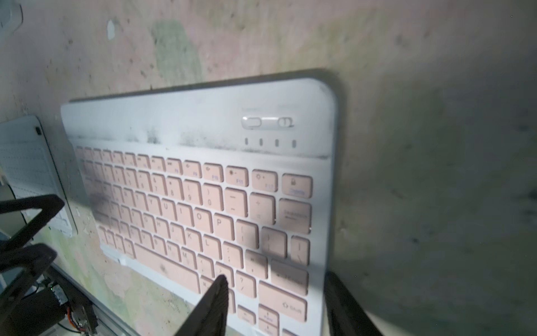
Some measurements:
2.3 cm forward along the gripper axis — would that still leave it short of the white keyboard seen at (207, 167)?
Yep.
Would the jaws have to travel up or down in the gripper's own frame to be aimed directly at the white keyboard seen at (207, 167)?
Up.
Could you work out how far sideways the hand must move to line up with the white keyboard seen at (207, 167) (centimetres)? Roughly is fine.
Left: 4 cm.
